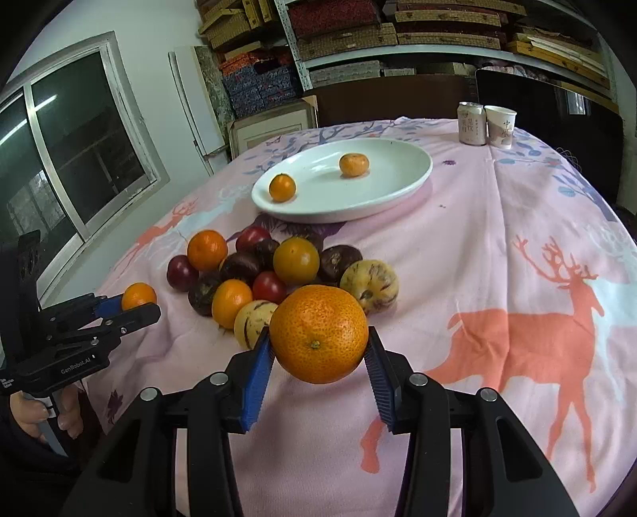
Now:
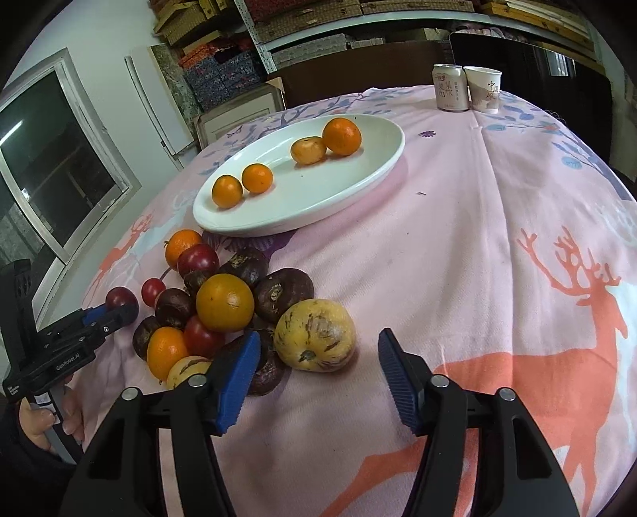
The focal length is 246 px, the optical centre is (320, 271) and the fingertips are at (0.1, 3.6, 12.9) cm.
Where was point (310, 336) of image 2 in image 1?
[372, 277]
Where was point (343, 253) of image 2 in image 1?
[383, 241]
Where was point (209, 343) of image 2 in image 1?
[276, 293]
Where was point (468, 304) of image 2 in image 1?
[475, 278]
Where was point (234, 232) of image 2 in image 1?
[293, 217]
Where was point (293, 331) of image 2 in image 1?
[359, 274]
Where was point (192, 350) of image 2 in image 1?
[258, 300]
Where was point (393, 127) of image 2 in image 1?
[423, 153]
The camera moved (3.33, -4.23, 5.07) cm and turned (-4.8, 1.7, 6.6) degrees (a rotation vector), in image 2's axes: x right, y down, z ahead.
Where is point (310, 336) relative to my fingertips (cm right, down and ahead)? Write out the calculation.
In image 1: (372, 277)
Lens distortion: small
Corrected for the turn = (372, 277) rotated by (4.8, -1.7, -6.6) degrees = (364, 251)
Parallax in y = 251 - 336 = -85 px
Pixels from centre = 251 - 271 = -20 px
Depth = (focal length × move down - pixels from centre × move ahead) / parallax = (246 × (-4.23) - (-20) × 5.07) / (-85) = (-1040.58 - (-101.4)) / (-85) = -939.18 / (-85) = 11.0 cm
Right of the camera = (x - centre x) × depth / focal length = (310 - 320) × 11.0 / 246 = -0.4 cm
Down from the camera = (y - centre y) × depth / focal length = (336 - 271) × 11.0 / 246 = 2.9 cm
From the fingertips = (right, down, depth) - fingertips = (-0.4, 2.9, 11.0) - (0.1, 3.6, 12.9) = (-0.5, -0.7, -1.9) cm
Between the fingers? maybe
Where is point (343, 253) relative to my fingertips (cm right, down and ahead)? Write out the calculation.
In image 1: (383, 241)
Lens distortion: small
Corrected for the turn = (383, 241) rotated by (4.8, -1.7, -6.6) degrees = (371, 213)
Parallax in y = 213 - 253 = -40 px
Pixels from centre = 213 - 271 = -58 px
Depth = (focal length × move down - pixels from centre × move ahead) / parallax = (246 × (-4.23) - (-58) × 5.07) / (-40) = (-1040.58 - (-294.06)) / (-40) = -746.52 / (-40) = 18.7 cm
Right of the camera = (x - centre x) × depth / focal length = (343 - 320) × 18.7 / 246 = 1.7 cm
Down from the camera = (y - centre y) × depth / focal length = (253 - 271) × 18.7 / 246 = -1.4 cm
From the fingertips = (right, down, depth) - fingertips = (1.7, -1.4, 18.7) - (0.1, 3.6, 12.9) = (1.6, -5.0, 5.8) cm
Between the fingers? no
